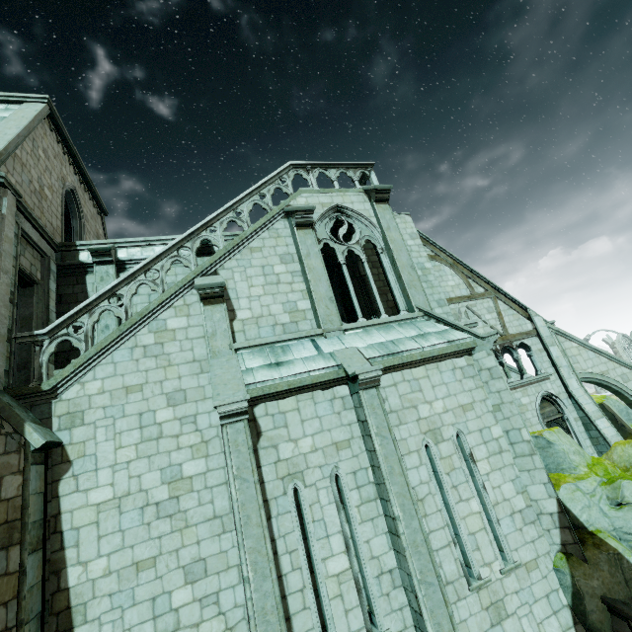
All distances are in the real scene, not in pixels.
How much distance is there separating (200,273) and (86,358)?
3.48 meters

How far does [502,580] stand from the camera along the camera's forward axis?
7.06m

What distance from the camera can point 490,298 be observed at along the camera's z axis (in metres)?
15.9

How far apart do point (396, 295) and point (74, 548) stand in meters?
10.2

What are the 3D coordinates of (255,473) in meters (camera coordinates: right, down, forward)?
(-1.19, 3.08, 6.18)

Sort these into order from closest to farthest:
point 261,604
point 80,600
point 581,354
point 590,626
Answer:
1. point 261,604
2. point 80,600
3. point 590,626
4. point 581,354

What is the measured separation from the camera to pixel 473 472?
7926 mm

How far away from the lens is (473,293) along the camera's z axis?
15727mm

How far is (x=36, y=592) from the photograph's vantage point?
5.77 metres

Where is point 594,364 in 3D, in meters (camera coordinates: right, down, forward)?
(13.92, 2.44, 15.77)

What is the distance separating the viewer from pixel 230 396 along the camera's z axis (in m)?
6.75

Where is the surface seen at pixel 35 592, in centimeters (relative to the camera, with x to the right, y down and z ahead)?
(-511, 504, 575)

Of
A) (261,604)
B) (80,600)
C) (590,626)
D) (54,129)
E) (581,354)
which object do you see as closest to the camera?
(261,604)

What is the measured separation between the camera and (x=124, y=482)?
6930 millimetres

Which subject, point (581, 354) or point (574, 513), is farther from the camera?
point (581, 354)

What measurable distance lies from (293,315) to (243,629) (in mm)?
7132

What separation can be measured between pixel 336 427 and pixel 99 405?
5557 mm

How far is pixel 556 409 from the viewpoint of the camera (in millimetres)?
14531

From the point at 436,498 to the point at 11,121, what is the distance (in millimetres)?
16519

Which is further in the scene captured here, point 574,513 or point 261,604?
point 574,513

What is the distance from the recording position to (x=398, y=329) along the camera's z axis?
943 cm

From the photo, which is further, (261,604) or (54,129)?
(54,129)

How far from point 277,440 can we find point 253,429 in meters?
0.61
